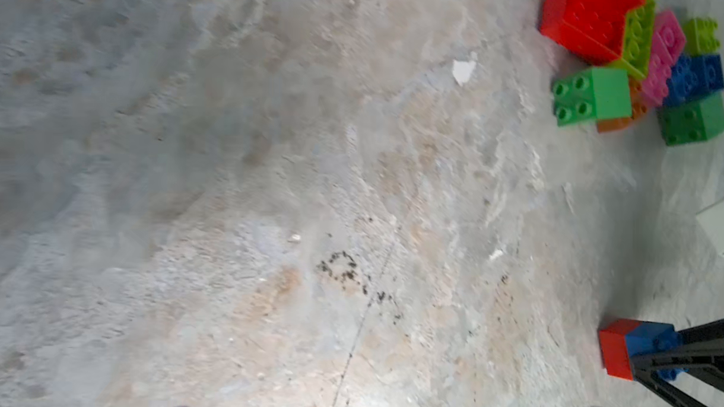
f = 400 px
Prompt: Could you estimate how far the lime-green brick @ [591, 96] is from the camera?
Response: 10.6 inches

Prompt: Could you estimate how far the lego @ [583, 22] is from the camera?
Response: 11.0 inches

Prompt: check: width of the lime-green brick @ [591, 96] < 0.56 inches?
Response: No

